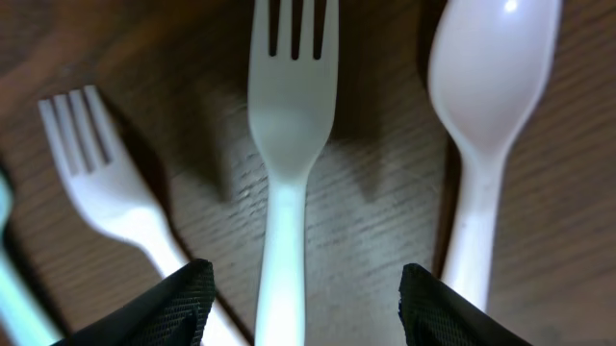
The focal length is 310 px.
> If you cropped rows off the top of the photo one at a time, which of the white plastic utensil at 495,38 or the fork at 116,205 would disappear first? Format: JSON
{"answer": "the white plastic utensil"}
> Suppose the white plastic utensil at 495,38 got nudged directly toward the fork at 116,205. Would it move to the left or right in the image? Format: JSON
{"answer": "left"}
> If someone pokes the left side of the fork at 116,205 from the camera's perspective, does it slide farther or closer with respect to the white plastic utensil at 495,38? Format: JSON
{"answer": "closer"}
